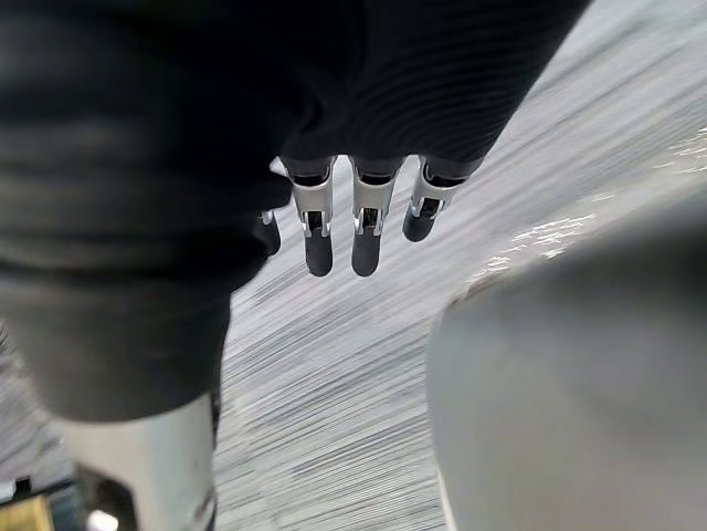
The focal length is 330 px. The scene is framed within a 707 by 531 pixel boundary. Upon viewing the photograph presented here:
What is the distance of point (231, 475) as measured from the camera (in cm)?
72.6

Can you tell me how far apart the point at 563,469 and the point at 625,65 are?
0.585 meters

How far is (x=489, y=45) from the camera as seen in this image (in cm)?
5.1

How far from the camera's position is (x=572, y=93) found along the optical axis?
510mm

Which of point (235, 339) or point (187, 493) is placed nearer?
point (187, 493)

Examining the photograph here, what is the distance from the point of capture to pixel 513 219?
528 millimetres

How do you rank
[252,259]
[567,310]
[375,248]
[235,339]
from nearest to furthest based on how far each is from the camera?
[252,259], [375,248], [567,310], [235,339]

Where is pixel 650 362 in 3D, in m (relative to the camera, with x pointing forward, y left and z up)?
(0.210, -0.195, -0.053)

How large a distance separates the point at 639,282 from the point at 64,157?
1.037ft

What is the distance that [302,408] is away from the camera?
666 mm

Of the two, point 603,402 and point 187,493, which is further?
point 603,402

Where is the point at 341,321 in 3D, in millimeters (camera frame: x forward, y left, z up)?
(646, 4, -83)

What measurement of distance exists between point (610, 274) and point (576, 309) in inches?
1.57

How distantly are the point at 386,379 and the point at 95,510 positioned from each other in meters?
0.567

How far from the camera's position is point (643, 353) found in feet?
0.700

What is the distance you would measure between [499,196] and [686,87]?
0.912ft

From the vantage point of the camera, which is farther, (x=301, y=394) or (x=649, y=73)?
(x=301, y=394)

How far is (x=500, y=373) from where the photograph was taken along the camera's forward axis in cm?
26.8

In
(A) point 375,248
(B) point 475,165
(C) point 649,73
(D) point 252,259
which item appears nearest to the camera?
(D) point 252,259

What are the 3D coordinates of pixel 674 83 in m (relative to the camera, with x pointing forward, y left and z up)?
(0.455, -0.467, 0.275)

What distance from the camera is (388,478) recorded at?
57.5 cm

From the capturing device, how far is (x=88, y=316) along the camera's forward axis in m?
0.046

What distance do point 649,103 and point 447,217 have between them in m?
0.314
